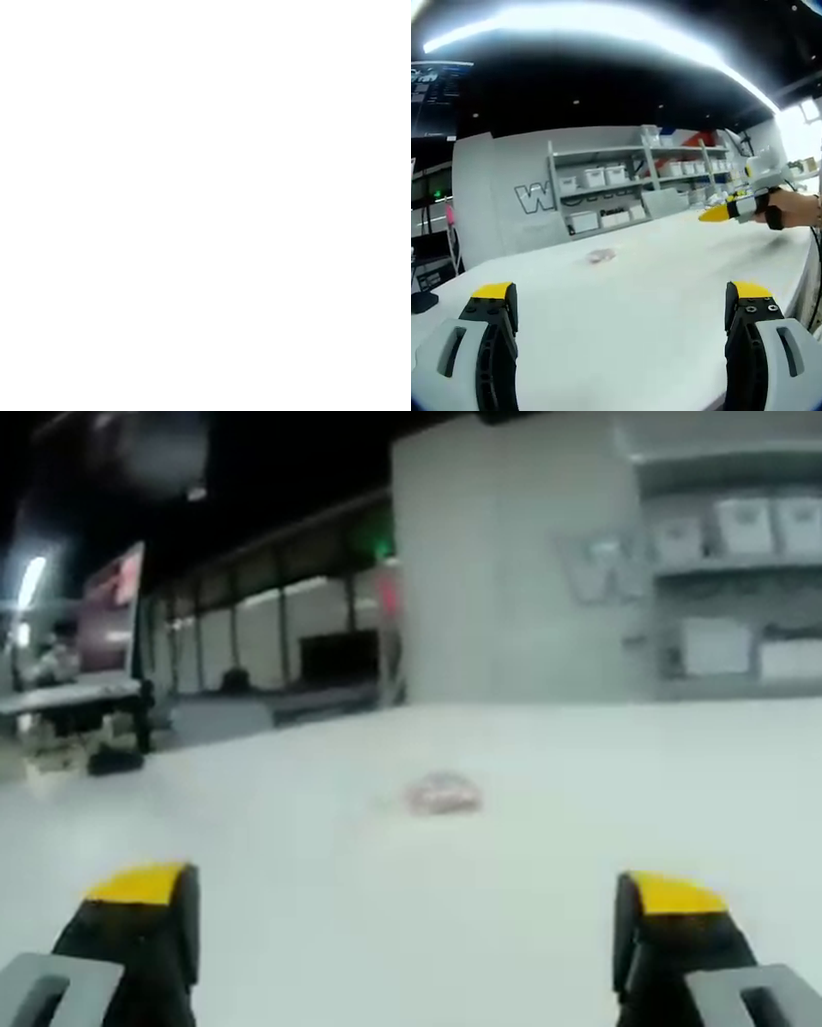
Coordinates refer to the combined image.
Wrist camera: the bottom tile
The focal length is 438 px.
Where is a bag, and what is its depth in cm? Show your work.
Pixel: (441, 794)
Edges: (404, 793), (480, 793)
Apparent size = 480 - 404 = 76 px
Actual size ≈ 7.5 cm
Depth = focal length · actual size / apparent size = 438 · 7.5 / 76 = 43.2 cm
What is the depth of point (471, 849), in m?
0.304
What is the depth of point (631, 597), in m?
2.353
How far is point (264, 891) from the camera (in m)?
0.250
